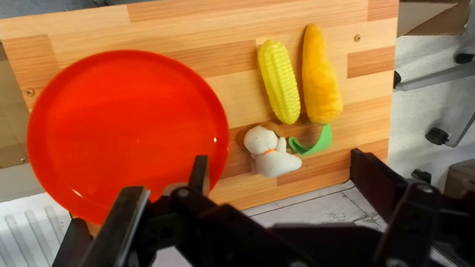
[request] Judging by the image, how wide do you think the yellow corn cob at (x=272, y=55) is?
[reply] 31 mm.
[request] Judging by the image, how wide do you think the small cream-white rounded toy at (x=266, y=145) is?
A: 20 mm B: 14 mm C: 41 mm D: 29 mm
[reply] C
[request] How much does the yellow corn cob at (x=272, y=55) measure along its longest side?
A: 90 mm B: 164 mm C: 27 mm D: 50 mm
[reply] A
